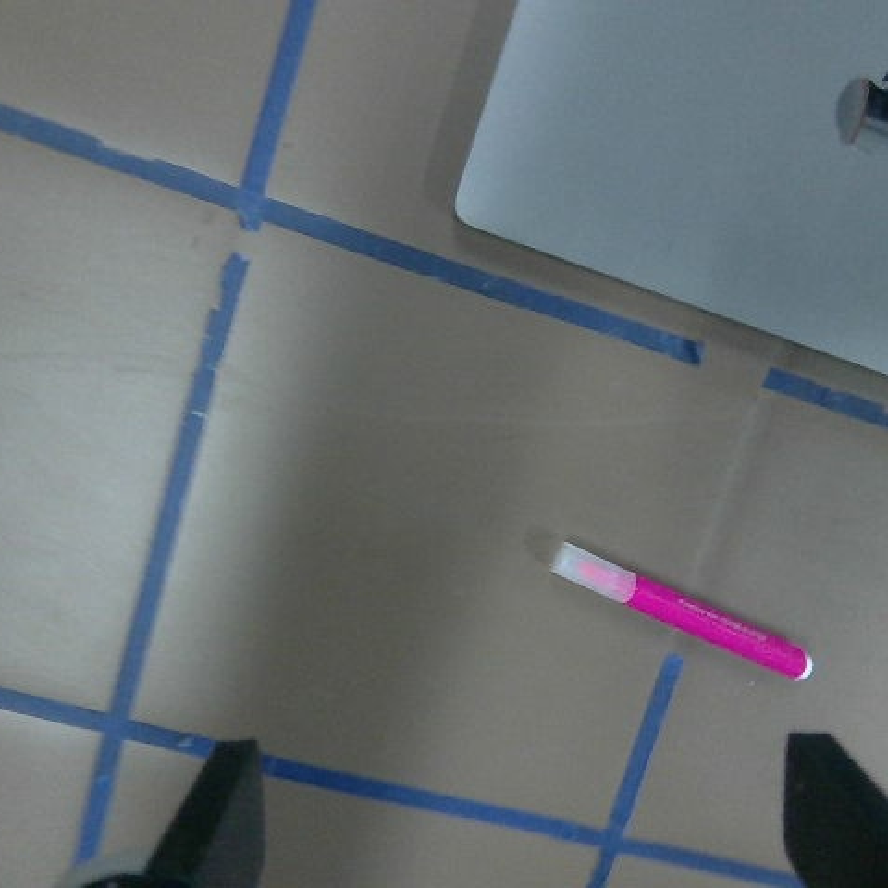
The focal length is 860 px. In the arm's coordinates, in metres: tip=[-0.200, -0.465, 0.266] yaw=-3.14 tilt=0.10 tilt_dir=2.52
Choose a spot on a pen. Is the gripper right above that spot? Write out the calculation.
Pen: pixel (681, 613)
Where the gripper would land: (433, 474)
Offset right in the image ≈ 0.122 m
Offset up in the image ≈ -0.069 m
Image right, in the arm's axes = (cos(yaw), sin(yaw)) = (cos(-3.14), sin(-3.14)) = (-1.000, -0.002)
Image up, in the arm's axes = (-sin(yaw), cos(yaw)) = (0.002, -1.000)
Move = offset right × image right + offset up × image up = 0.122 × (-1.000, -0.002) + (-0.069) × (0.002, -1.000) = (-0.122, 0.069) m
New position = tip + move = (-0.200, -0.465) + (-0.122, 0.069) = (-0.322, -0.396) m
Length of the move = √((-0.122)² + 0.069²) = 0.140 m
Lined up (within 0.02 m)? 0.140 ≥ 0.02, so no
